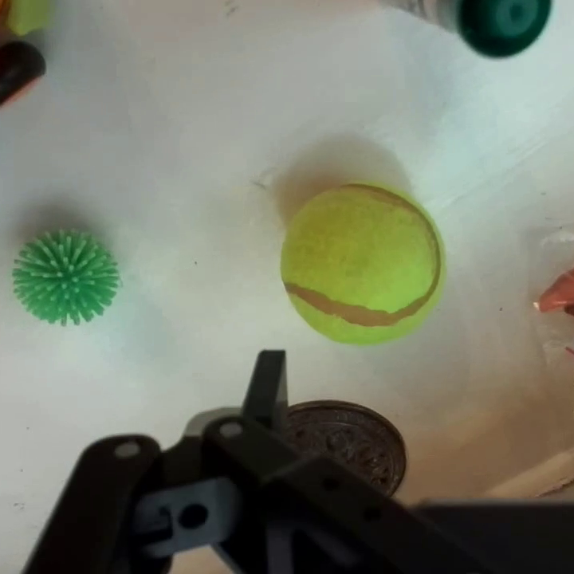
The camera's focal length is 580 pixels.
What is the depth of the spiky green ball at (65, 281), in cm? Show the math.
Real size ~ 3.4 cm
Edges: (63, 231), (68, 319)
Apparent size = sqrt((68 - 63)**2 + (319 - 231)**2) = 88 px
Distance = focal length * real size / apparent size = 580 * 3.4 / 88 = 22.4 cm
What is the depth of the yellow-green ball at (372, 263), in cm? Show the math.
Real size ~ 5.7 cm
Edges: (281, 263), (444, 263)
Apparent size = 444 - 281 = 163 px
Distance = focal length * real size / apparent size = 580 * 5.7 / 163 = 20.3 cm
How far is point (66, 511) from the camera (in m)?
0.091
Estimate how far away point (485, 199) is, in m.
0.247
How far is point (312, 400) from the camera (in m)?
0.297
